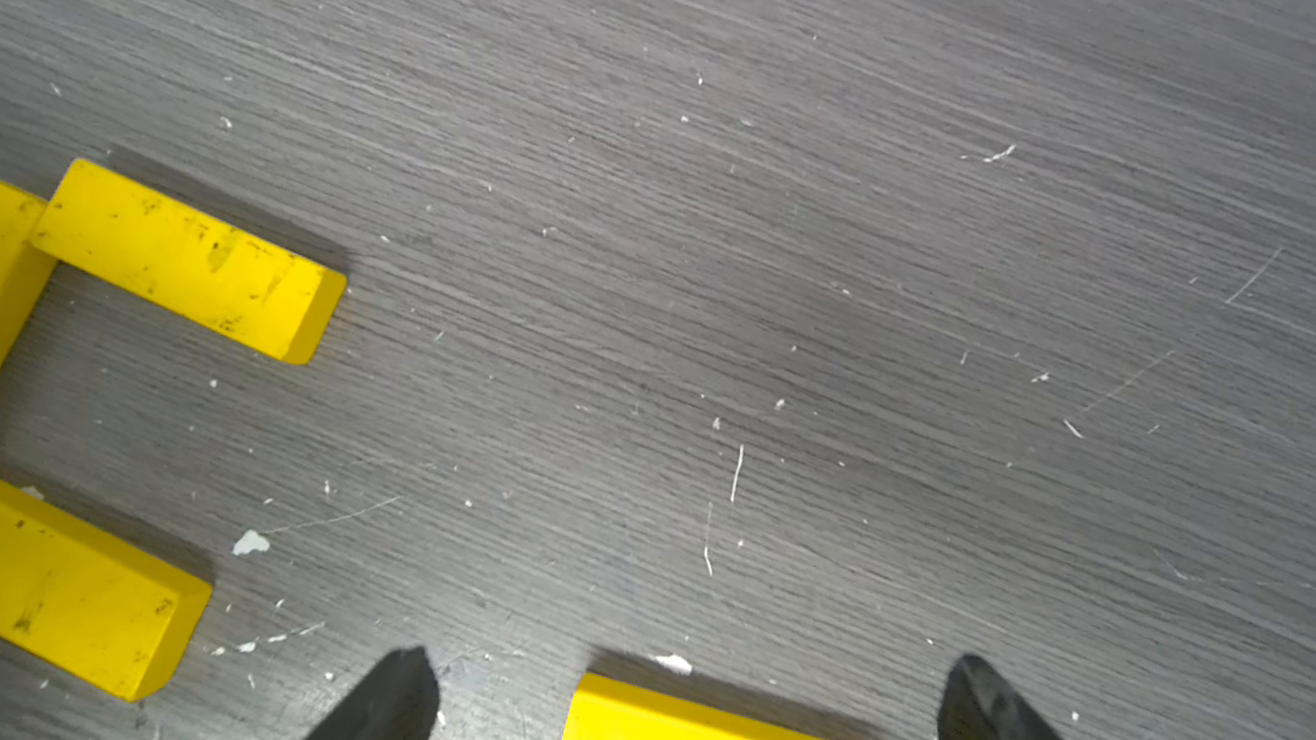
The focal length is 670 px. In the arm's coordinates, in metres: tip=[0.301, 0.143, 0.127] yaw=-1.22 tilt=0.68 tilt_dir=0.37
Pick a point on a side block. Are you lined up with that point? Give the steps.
Side block: at (112, 228)
Going straight down, the gripper lands at: (725, 562)
Gap right in the image ≈ -0.194 m
Gap up in the image ≈ 0.095 m
Image right, in the arm's axes = (cos(yaw), sin(yaw)) = (cos(-1.22), sin(-1.22)) = (0.344, -0.939)
Image up, in the arm's axes = (-sin(yaw), cos(yaw)) = (0.939, 0.344)
Move = gap right × image right + gap up × image up = -0.194 × (0.344, -0.939) + 0.095 × (0.939, 0.344) = (0.022, 0.215) m
Goal = tip + move = (0.301, 0.143) + (0.022, 0.215) = (0.323, 0.358) m
Distance to move = √(0.022² + 0.215²) = 0.216 m
Lined up (within 0.02 m)? 0.216 ≥ 0.02, so no
